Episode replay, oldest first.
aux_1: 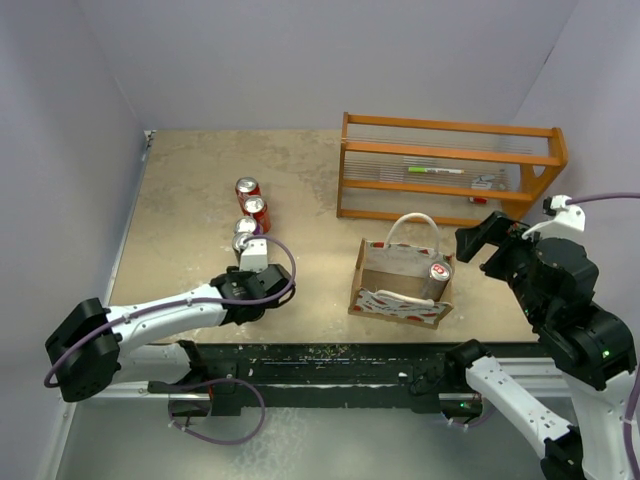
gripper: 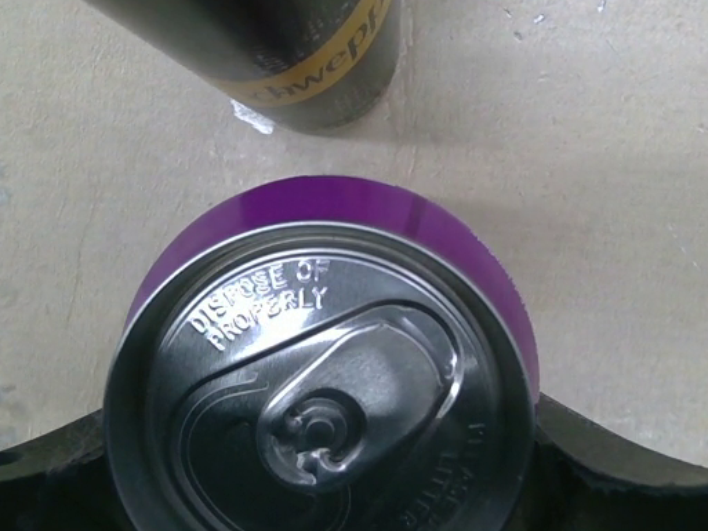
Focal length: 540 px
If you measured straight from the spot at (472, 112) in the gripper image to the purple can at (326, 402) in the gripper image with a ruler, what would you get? around 5.2in
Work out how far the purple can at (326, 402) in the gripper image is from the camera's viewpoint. around 3.0in
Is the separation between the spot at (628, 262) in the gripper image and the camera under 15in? yes
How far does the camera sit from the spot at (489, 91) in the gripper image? around 7.0in
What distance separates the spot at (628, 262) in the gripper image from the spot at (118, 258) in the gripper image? around 7.1in
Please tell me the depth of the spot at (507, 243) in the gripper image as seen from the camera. around 7.2in
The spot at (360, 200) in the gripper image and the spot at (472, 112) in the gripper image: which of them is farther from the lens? the spot at (472, 112) in the gripper image
